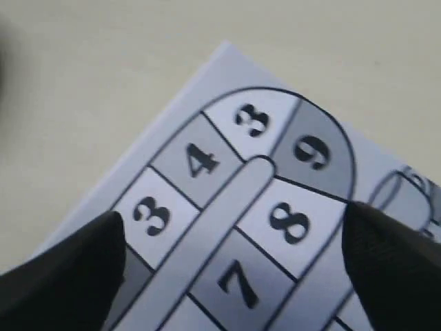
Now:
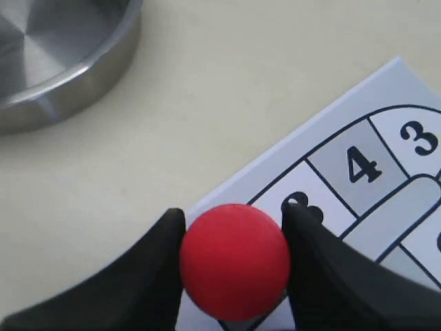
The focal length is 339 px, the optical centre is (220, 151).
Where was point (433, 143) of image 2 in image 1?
[266, 123]
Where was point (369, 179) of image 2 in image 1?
[208, 171]
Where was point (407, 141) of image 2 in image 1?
[241, 125]
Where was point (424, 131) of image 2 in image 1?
[257, 112]
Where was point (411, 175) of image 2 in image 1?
[245, 159]
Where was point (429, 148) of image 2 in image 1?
[262, 128]
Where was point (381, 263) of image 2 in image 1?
[218, 247]
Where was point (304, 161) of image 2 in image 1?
[148, 167]
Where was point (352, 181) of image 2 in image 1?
[193, 176]
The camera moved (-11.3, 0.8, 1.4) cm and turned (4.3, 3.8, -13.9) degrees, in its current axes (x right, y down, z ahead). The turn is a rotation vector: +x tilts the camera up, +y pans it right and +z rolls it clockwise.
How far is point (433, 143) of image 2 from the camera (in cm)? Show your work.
In image 1: (266, 123)
Lens distortion: small
Corrected for the turn = (266, 123) rotated by (-4.3, -3.8, 13.9) degrees = (246, 157)
Shift in x = 246 - 433 = -187 px
Pixels from centre = 246 - 220 = 26 px
Depth = (focal length * move right - pixels from centre * move ahead) / shift = (339 * (-11.3) - 26 * 1.4) / (-187) = (-3830.7 - 36.4) / (-187) = -3867.1 / (-187) = 20.7 cm
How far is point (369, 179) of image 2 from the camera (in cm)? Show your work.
In image 1: (208, 171)
Lens distortion: small
Corrected for the turn = (208, 171) rotated by (-4.3, -3.8, 13.9) degrees = (178, 190)
Shift in x = 178 - 369 = -191 px
Pixels from centre = 178 - 220 = -42 px
Depth = (focal length * move right - pixels from centre * move ahead) / shift = (339 * (-11.3) - (-42) * 1.4) / (-191) = (-3830.7 - (-58.8)) / (-191) = -3771.9 / (-191) = 19.7 cm
